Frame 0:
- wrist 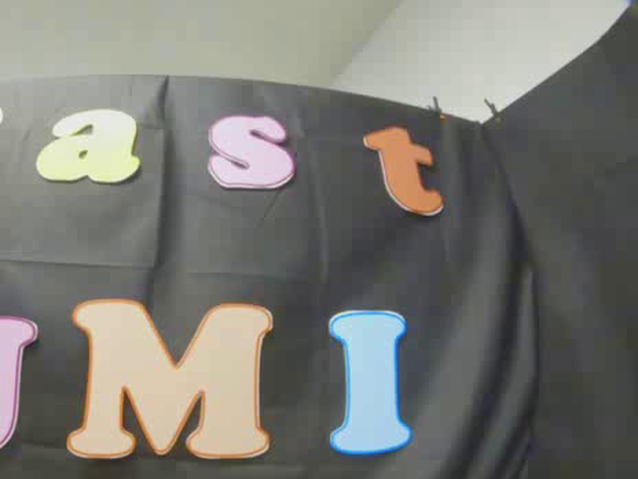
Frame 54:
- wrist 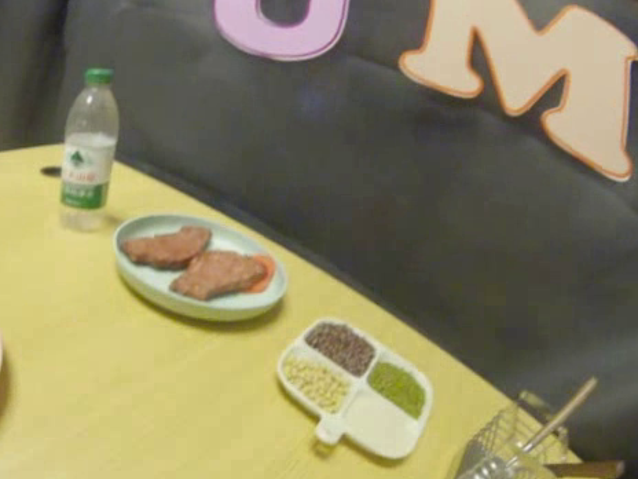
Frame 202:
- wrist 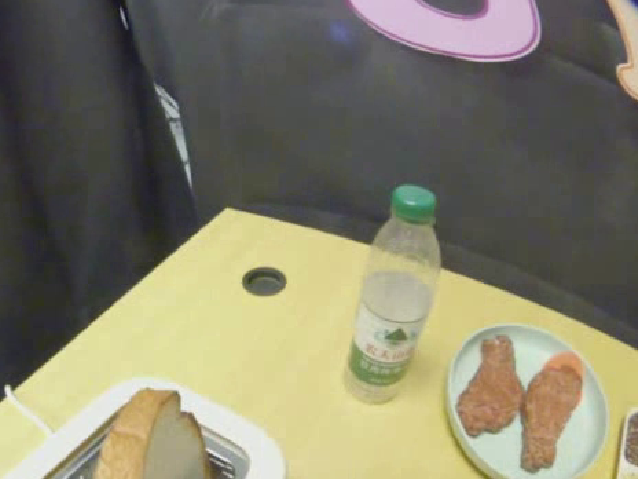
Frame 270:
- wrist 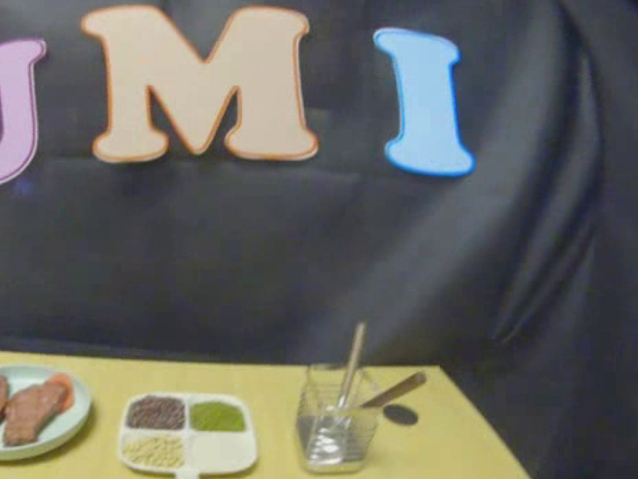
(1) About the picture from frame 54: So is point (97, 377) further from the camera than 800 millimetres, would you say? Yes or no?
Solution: No
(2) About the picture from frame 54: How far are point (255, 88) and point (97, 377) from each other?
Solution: 590 millimetres
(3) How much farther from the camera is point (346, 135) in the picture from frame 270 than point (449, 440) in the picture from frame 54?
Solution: 273 millimetres
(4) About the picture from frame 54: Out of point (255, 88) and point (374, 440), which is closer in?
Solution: Point (374, 440)
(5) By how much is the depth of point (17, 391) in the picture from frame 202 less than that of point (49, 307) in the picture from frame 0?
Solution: 308 millimetres
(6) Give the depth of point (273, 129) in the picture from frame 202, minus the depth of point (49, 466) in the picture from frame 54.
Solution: 468 millimetres
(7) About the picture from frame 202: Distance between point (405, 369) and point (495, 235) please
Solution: 338 millimetres
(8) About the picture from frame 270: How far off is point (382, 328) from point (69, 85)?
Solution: 675 millimetres
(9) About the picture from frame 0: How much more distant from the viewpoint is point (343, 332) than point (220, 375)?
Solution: 108 millimetres
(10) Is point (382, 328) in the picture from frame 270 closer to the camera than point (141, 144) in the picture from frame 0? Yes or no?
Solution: Yes
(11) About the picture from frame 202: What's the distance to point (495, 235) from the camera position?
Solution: 641 millimetres
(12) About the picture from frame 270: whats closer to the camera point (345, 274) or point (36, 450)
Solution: Point (36, 450)
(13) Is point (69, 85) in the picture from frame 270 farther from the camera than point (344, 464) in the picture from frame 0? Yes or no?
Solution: No
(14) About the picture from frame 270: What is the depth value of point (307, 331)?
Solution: 752 millimetres
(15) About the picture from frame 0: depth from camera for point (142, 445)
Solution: 614 millimetres
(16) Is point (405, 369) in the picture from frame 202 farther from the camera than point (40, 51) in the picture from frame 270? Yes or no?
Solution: No
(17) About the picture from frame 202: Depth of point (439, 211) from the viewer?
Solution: 667 millimetres
